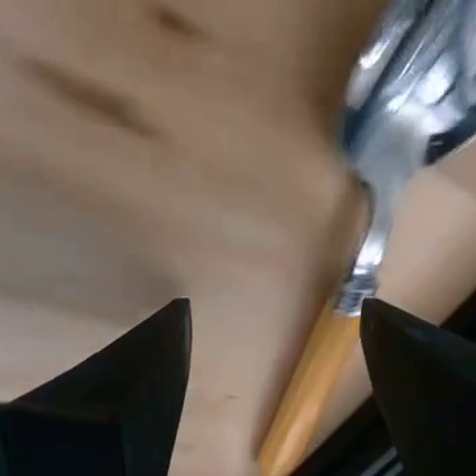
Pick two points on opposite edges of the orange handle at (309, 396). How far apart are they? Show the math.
Real size ≈ 1.6 cm
Edge pixels: (288, 386), (324, 403)
Size in the image = √((324 - 288)² + (403 - 386)²) = 40 px
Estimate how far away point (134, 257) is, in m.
0.114
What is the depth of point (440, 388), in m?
0.073
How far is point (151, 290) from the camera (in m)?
0.121
